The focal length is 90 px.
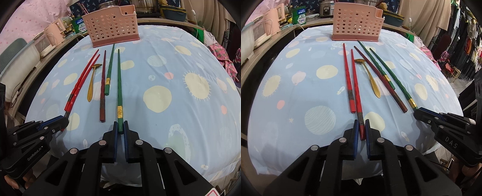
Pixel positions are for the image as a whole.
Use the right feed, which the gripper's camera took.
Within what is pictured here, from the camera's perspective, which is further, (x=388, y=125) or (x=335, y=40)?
(x=335, y=40)

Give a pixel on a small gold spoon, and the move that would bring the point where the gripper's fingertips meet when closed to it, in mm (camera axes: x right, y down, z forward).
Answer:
[372,78], offset (21, -73, 49)

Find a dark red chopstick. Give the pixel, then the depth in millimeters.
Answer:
(384,80), 183 millimeters

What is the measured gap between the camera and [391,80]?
0.627 ft

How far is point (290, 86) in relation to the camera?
14.3 centimetres

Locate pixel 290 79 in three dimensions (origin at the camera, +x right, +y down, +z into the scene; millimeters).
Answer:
(-152, -39, 153)

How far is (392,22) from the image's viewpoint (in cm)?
63.1

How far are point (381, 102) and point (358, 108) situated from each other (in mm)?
43

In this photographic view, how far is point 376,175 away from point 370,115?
91mm

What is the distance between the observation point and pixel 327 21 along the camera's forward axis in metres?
0.475

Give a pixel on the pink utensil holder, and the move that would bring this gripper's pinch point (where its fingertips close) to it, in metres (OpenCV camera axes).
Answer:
[357,25], offset (-0.015, -0.280, 0.115)

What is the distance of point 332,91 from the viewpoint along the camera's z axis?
0.503ft

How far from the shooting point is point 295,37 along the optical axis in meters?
0.480

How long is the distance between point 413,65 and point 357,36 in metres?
0.221

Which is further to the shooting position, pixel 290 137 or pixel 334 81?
pixel 334 81

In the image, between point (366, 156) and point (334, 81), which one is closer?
point (366, 156)

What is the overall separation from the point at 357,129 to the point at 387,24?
3.103 ft

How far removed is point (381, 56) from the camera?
0.248 meters

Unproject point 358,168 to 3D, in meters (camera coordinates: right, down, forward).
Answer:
(-0.005, 0.090, 0.093)

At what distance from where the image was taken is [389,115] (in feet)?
0.473

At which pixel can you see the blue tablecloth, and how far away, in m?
(301, 90), 0.143 m
